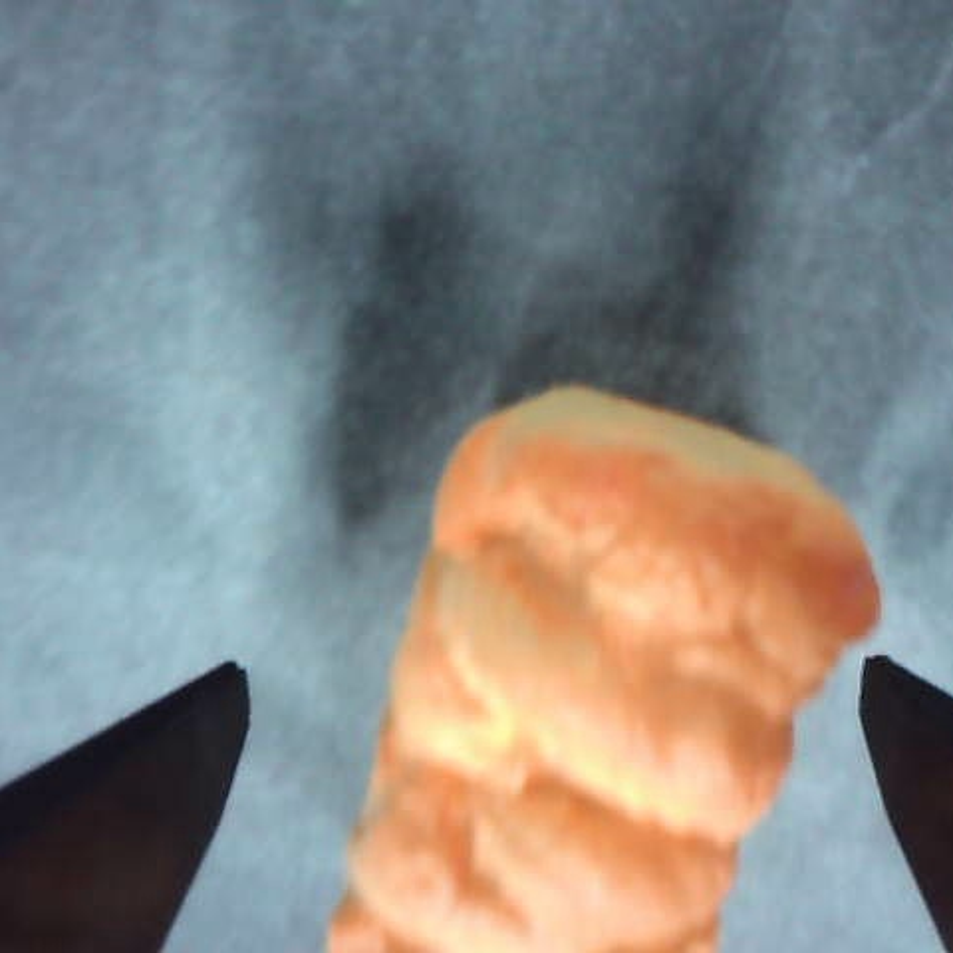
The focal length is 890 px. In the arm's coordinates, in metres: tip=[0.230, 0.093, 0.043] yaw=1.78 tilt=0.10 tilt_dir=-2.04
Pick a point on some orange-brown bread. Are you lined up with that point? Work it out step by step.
Orange-brown bread: pixel (618, 658)
Where the gripper would land: (561, 688)
Offset right in the image ≈ 0.007 m
Offset up in the image ≈ 0.014 m
Image right, in the arm's axes = (cos(yaw), sin(yaw)) = (cos(1.78), sin(1.78)) = (-0.208, 0.978)
Image up, in the arm's axes = (-sin(yaw), cos(yaw)) = (-0.978, -0.208)
Move = offset right * image right + offset up * image up = 0.007 * (-0.208, 0.978) + 0.014 * (-0.978, -0.208) = (-0.015, 0.004) m
Goal = tip + move = (0.230, 0.093) + (-0.015, 0.004) = (0.215, 0.097) m
Length of the move = sqrt((-0.015)^2 + 0.004^2) = 0.016 m
Lined up (within 0.02 m)? 0.016 < 0.02, so yes
